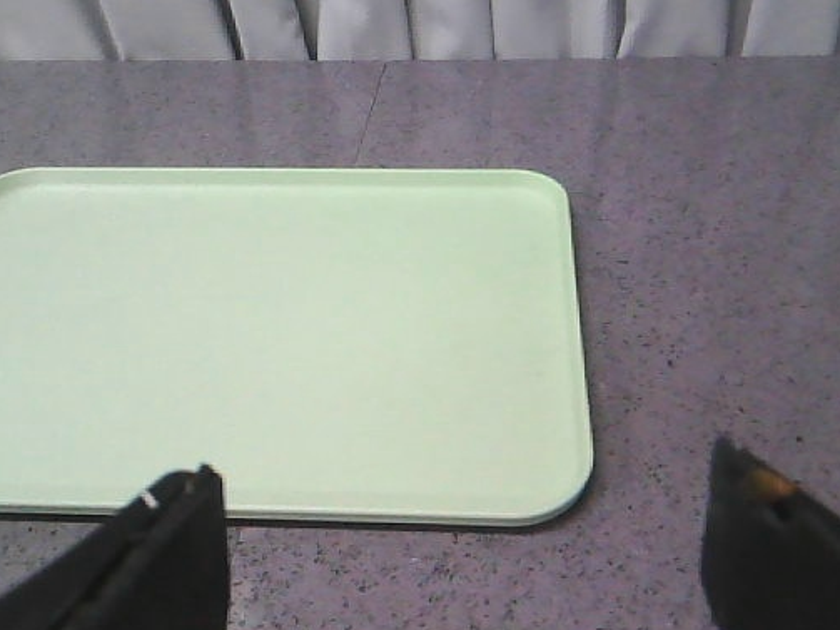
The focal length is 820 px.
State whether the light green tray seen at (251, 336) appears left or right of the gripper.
left

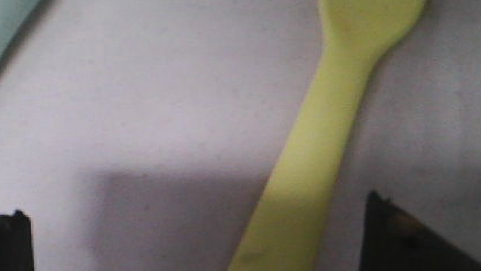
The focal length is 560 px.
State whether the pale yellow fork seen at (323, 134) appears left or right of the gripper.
right

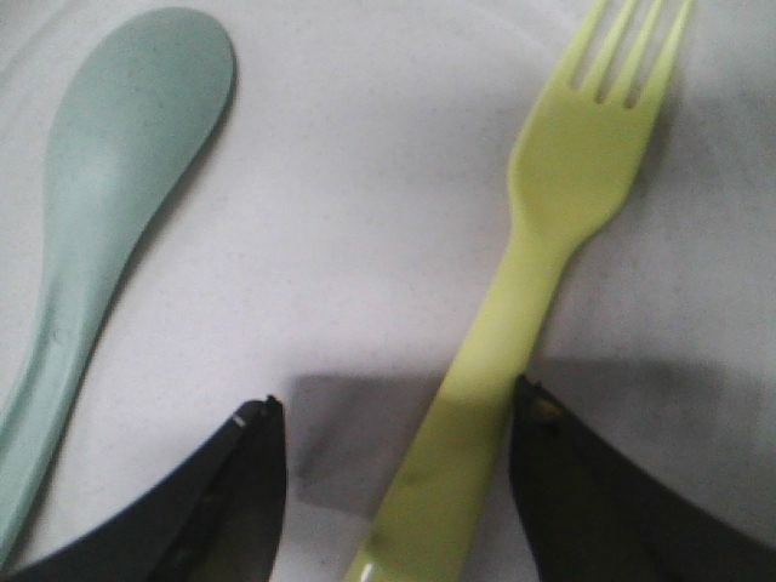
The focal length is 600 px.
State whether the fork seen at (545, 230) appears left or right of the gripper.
right

